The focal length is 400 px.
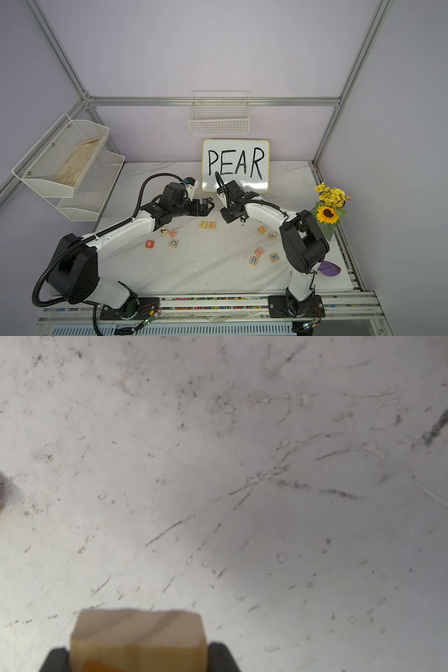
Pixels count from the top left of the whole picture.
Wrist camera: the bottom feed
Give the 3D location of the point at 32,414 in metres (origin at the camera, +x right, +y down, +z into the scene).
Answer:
(-0.075, -0.033, 0.143)

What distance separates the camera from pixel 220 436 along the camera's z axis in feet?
0.52

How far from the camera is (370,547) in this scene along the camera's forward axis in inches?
6.88

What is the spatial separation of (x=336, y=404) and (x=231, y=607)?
3.31 inches

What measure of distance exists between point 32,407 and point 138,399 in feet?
0.14

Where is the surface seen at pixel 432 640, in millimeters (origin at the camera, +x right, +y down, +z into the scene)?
(76, 46, 184)

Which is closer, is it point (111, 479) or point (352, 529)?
point (111, 479)

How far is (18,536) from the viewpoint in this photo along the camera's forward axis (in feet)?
0.48

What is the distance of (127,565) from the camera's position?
0.16 meters

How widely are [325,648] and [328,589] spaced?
21 mm

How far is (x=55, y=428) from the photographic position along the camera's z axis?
0.14 m

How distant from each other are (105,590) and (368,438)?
11.6cm

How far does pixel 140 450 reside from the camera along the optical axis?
15.3 cm

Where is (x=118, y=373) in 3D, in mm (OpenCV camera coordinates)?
(-41, -48, 147)

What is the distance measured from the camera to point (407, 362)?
168mm

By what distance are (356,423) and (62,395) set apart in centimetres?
11.5

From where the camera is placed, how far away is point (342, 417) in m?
0.17

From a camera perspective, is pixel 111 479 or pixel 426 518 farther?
pixel 426 518

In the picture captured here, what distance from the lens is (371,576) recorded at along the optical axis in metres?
0.18

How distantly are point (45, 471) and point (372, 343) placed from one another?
0.14 meters
